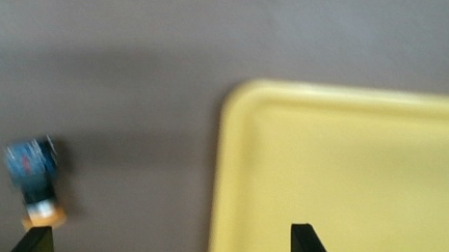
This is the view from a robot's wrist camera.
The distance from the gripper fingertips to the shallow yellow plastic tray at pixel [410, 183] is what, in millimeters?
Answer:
About 304 mm.
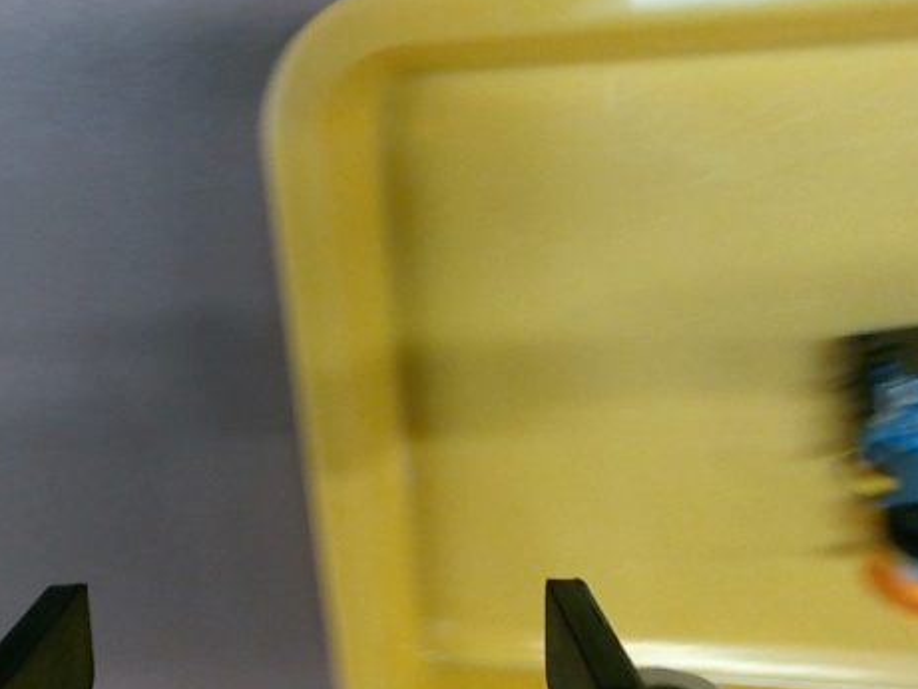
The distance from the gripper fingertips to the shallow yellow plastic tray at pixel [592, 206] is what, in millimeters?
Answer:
About 131 mm.
